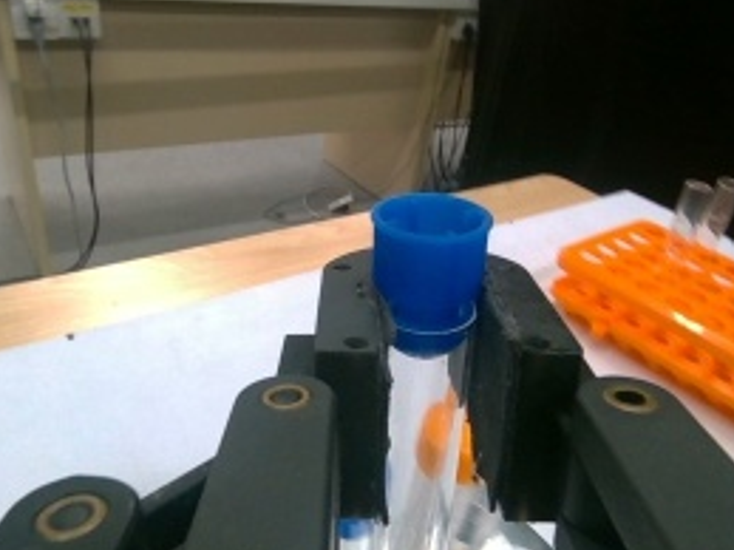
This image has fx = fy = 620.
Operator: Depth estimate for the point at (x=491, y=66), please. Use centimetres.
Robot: 151.9 cm.
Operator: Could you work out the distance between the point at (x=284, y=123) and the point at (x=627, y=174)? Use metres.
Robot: 0.908 m.
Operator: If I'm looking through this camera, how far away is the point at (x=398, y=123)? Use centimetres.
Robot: 194.8 cm.
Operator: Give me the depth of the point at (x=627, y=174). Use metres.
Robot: 1.377 m.
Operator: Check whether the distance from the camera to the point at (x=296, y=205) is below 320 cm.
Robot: Yes.
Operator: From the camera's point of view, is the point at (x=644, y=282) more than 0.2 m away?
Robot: Yes.
